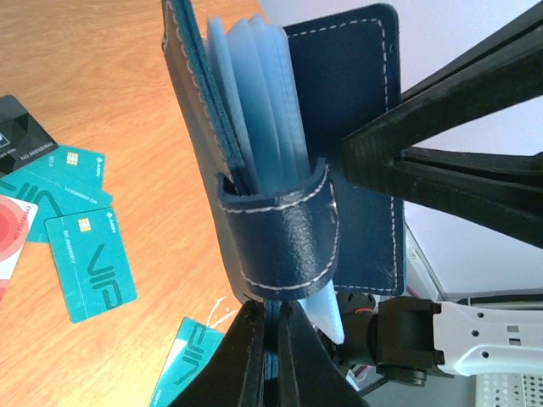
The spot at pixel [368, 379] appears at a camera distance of 47.0 centimeters.
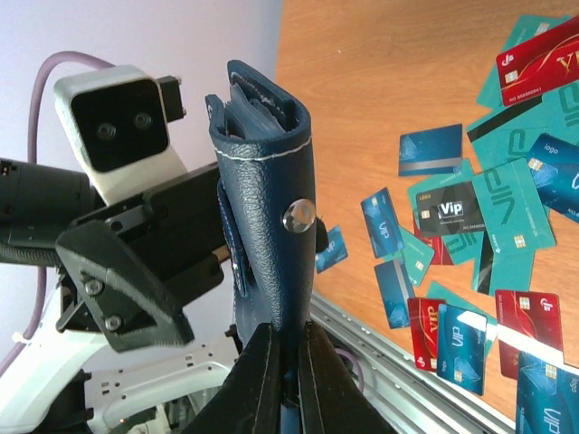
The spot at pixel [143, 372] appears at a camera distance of 45.9 centimeters.
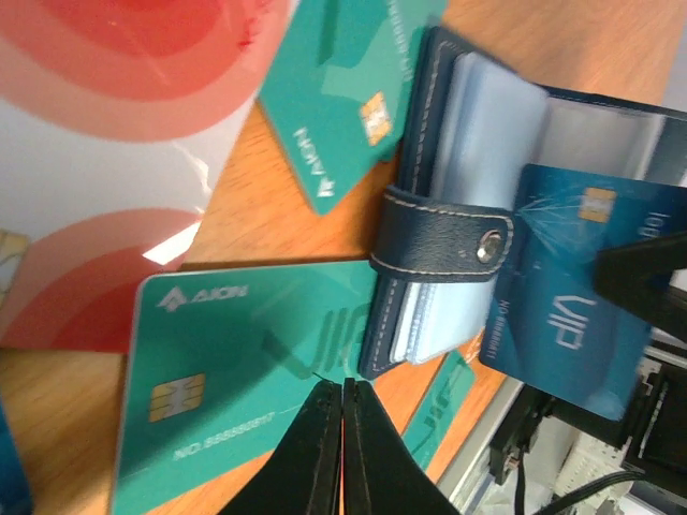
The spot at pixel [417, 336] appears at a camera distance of 13.5 centimeters.
